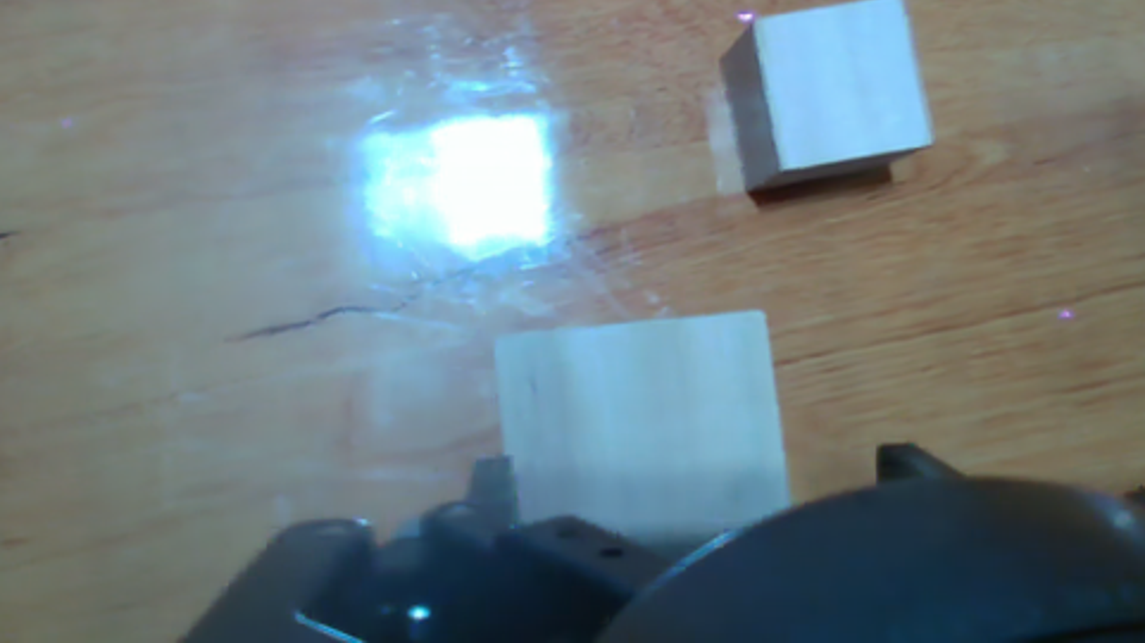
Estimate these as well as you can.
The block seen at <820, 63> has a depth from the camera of 0.413 meters.
